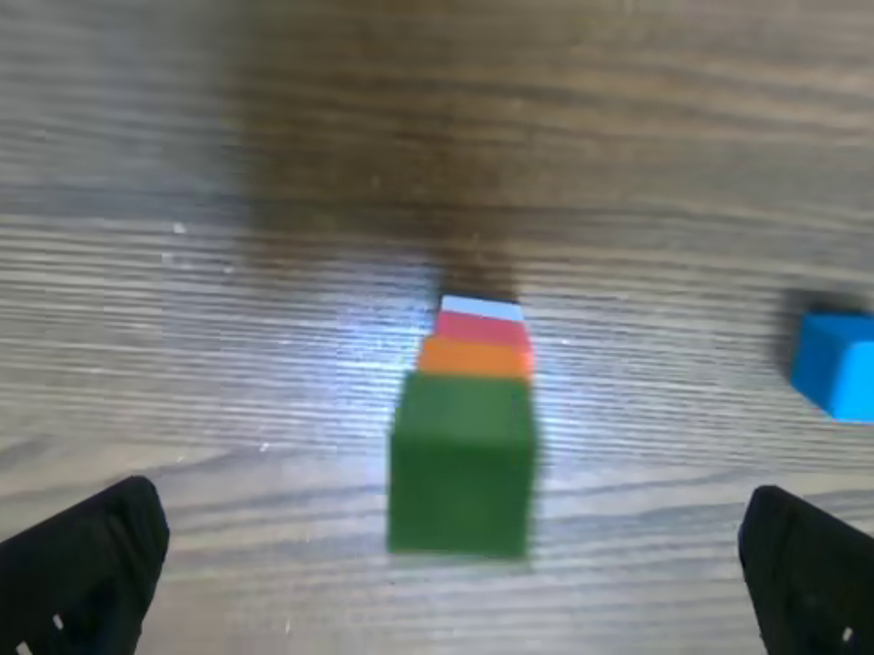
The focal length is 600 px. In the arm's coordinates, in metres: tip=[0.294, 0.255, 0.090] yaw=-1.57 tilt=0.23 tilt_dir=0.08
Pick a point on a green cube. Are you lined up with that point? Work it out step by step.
Green cube: pixel (457, 463)
Spot straight below the gripper: (453, 493)
Offset right in the image ~ 0.000 m
Offset up in the image ~ 0.006 m
Image right, in the arm's axes = (cos(yaw), sin(yaw)) = (cos(-1.57), sin(-1.57)) = (0.001, -1.000)
Image up, in the arm's axes = (-sin(yaw), cos(yaw)) = (1.000, 0.001)
Move = offset right * image right + offset up * image up = 0.000 * (0.001, -1.000) + 0.006 * (1.000, 0.001) = (0.006, 0.000) m
New position = tip + move = (0.294, 0.255) + (0.006, 0.000) = (0.300, 0.255) m
Distance to move = sqrt(0.006**2 + 0.000**2) = 0.006 m
Lined up (within 0.02 m)? 0.006 < 0.02, so yes
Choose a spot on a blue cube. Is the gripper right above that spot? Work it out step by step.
Blue cube: pixel (863, 366)
Spot straight below the gripper: (453, 493)
Offset right in the image ~ 0.118 m
Offset up in the image ~ 0.003 m
Image right, in the arm's axes = (cos(yaw), sin(yaw)) = (cos(-1.57), sin(-1.57)) = (0.001, -1.000)
Image up, in the arm's axes = (-sin(yaw), cos(yaw)) = (1.000, 0.001)
Move = offset right * image right + offset up * image up = 0.118 * (0.001, -1.000) + 0.003 * (1.000, 0.001) = (0.003, -0.118) m
New position = tip + move = (0.294, 0.255) + (0.003, -0.118) = (0.297, 0.137) m
Distance to move = sqrt(0.003**2 + (-0.118)**2) = 0.118 m
Lined up (within 0.02 m)? 0.118 >= 0.02, so no
